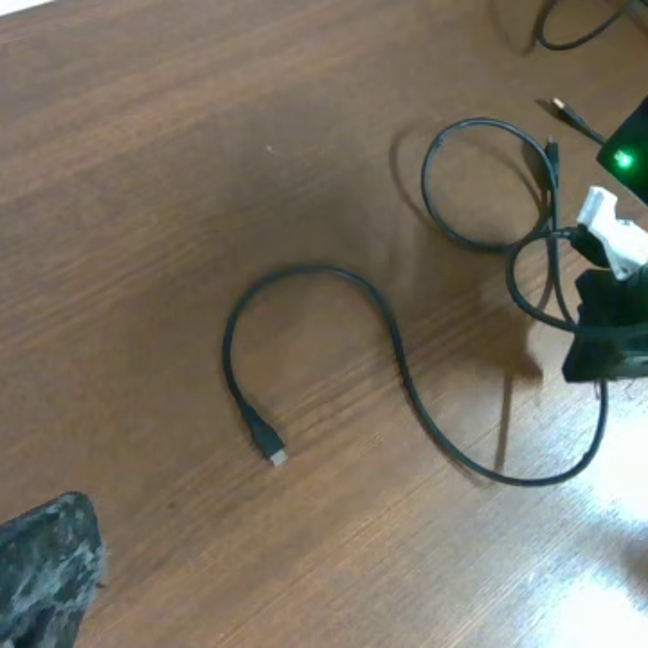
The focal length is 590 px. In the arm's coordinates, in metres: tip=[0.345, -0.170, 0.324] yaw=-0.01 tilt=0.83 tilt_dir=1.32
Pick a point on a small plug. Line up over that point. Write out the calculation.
Small plug: at (267, 440)
Where the gripper would land: (262, 531)
Offset right in the image ≈ -0.002 m
Offset up in the image ≈ 0.061 m
Image right, in the arm's axes = (cos(yaw), sin(yaw)) = (cos(-0.01), sin(-0.01)) = (1.000, -0.010)
Image up, in the arm's axes = (-sin(yaw), cos(yaw)) = (0.010, 1.000)
Move = offset right * image right + offset up * image up = -0.002 * (1.000, -0.010) + 0.061 * (0.010, 1.000) = (-0.001, 0.061) m
Goal = tip + move = (0.345, -0.170) + (-0.001, 0.061) = (0.344, -0.109) m
Distance to move = sqrt((-0.001)^2 + 0.061^2) = 0.061 m
Lined up to begin with (within 0.02 m)? 0.061 >= 0.02, so no
